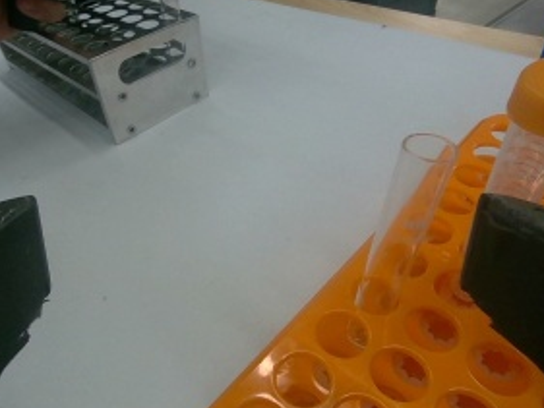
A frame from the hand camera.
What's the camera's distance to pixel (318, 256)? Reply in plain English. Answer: Pixel (318, 256) sits 9.6 inches from the camera.
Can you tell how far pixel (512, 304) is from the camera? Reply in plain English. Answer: Seen from the camera, pixel (512, 304) lies at a depth of 3.1 inches.
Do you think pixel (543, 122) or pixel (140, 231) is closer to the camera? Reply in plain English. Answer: Of pixel (543, 122) and pixel (140, 231), the shallower in depth is pixel (543, 122).
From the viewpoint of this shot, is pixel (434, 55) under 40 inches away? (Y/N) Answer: Y.
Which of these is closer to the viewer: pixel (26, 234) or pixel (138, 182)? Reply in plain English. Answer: For pixel (26, 234) versus pixel (138, 182), closer to the camera is pixel (26, 234).
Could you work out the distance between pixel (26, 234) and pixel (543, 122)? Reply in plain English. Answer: distance from pixel (26, 234) to pixel (543, 122) is roughly 4.9 inches
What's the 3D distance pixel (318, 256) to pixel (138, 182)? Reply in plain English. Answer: The straight-line distance between pixel (318, 256) and pixel (138, 182) is 5.6 inches.
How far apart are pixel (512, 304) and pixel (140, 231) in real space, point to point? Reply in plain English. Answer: distance from pixel (512, 304) to pixel (140, 231) is roughly 8.7 inches
